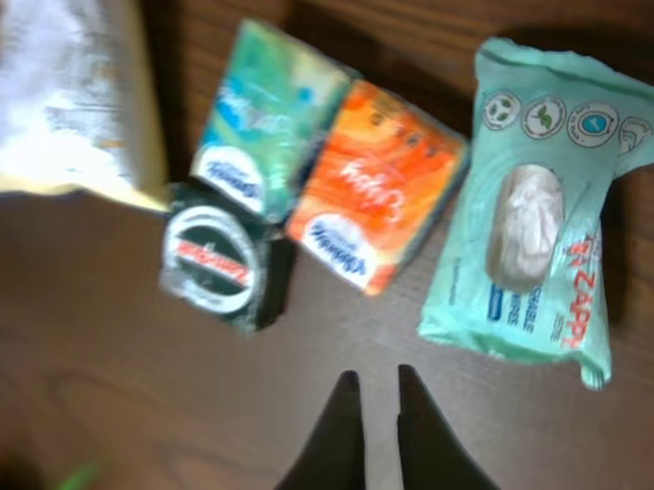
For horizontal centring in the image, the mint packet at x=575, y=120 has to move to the left.
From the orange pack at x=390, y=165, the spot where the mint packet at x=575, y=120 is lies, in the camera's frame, 5.5 cm right, 0.8 cm up and 3.4 cm back.
